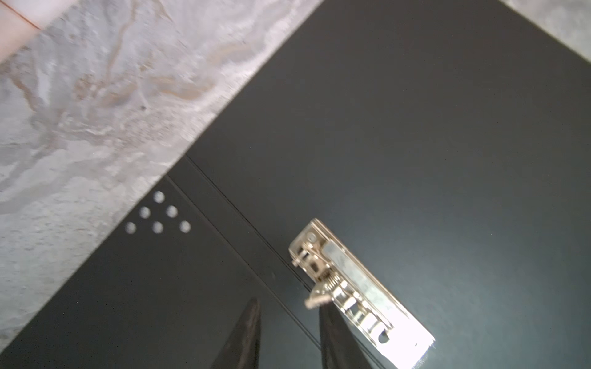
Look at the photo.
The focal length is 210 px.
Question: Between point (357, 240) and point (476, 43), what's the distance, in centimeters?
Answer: 16 cm

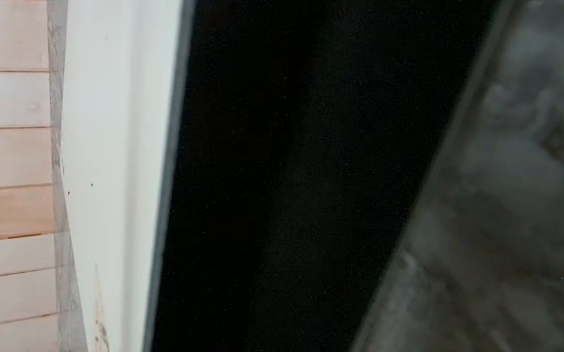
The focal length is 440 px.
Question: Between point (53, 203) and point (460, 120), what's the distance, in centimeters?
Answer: 49 cm

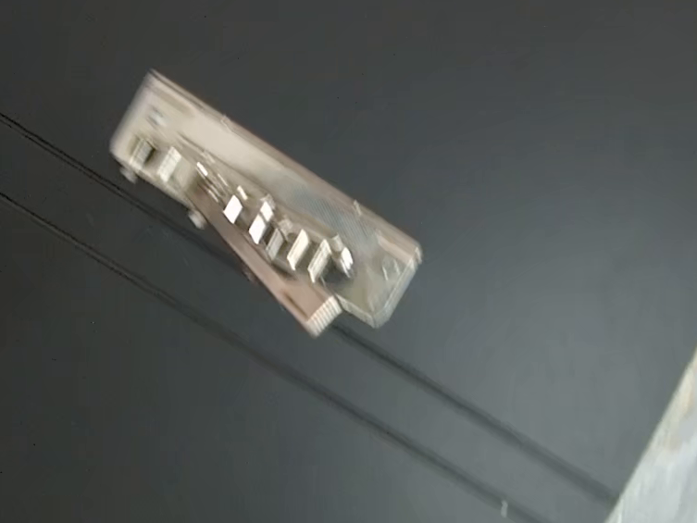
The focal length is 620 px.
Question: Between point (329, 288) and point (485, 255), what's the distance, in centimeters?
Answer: 5 cm

